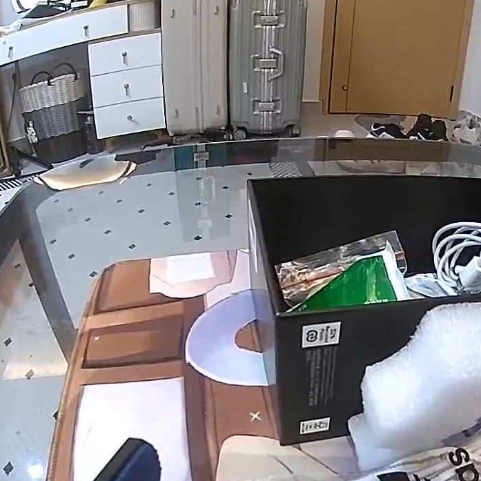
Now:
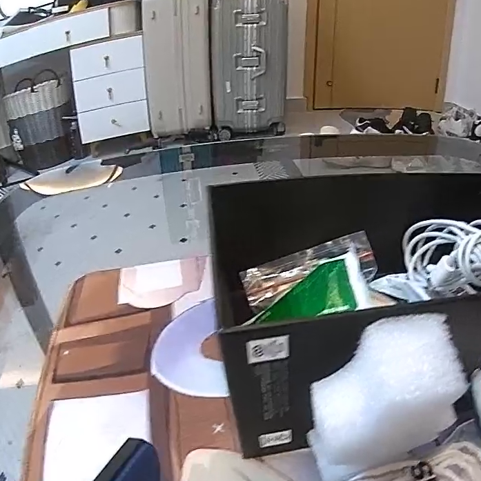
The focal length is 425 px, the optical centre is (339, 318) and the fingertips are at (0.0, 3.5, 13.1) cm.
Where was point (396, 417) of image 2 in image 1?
[448, 400]
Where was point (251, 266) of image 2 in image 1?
[285, 260]
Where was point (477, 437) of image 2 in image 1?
out of view
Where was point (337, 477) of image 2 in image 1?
[378, 462]
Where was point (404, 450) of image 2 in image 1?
[443, 436]
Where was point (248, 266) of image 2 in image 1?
[283, 260]
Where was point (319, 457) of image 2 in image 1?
[358, 443]
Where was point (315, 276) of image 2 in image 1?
[352, 271]
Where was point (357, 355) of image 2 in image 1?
[415, 339]
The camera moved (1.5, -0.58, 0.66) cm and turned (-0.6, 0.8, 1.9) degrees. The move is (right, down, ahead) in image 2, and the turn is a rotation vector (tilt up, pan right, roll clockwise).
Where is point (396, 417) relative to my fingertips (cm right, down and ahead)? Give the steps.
Same point in image 1: (448, 400)
Lens distortion: small
With the camera's turn undone = (448, 400) rotated by (0.6, -0.8, -1.9) degrees = (444, 392)
Shift in x = 444 - 396 = 48 px
Pixels from centre = 444 - 339 = 105 px
Depth = (focal length × move right - pixels from centre × move ahead) / shift = (425 × 1.5 - 105 × 0.66) / 48 = (637.5 - 69.3) / 48 = 568.2 / 48 = 11.8 cm
Right of the camera = (x - centre x) × depth / focal length = (396 - 339) × 11.8 / 425 = 1.6 cm
Down from the camera = (y - centre y) × depth / focal length = (417 - 318) × 11.8 / 425 = 2.7 cm
From the fingertips = (right, down, depth) - fingertips = (1.6, 2.7, 11.8) - (0.0, 3.5, 13.1) = (1.6, -0.8, -1.3) cm
Would the fingertips close on that exact spot? yes
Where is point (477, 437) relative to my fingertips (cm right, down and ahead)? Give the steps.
Same point in image 1: out of view, so can't triangulate
Depth ≈ 17.7 cm
Right of the camera ≈ 6.1 cm
Down from the camera ≈ 5.3 cm
From the fingertips = (right, down, depth) - fingertips = (6.1, 5.3, 17.7) - (0.0, 3.5, 13.1) = (6.1, 1.8, 4.6) cm
Would the fingertips close on that exact spot? no
